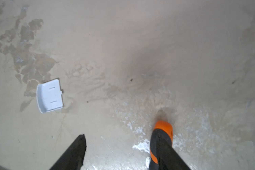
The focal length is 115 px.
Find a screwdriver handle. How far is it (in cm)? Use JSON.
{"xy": [163, 127], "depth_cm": 14.0}
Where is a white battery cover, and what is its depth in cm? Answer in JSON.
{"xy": [50, 96], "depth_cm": 20.4}
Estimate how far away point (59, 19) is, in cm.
21.8
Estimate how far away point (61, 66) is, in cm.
20.8
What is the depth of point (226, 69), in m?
0.146
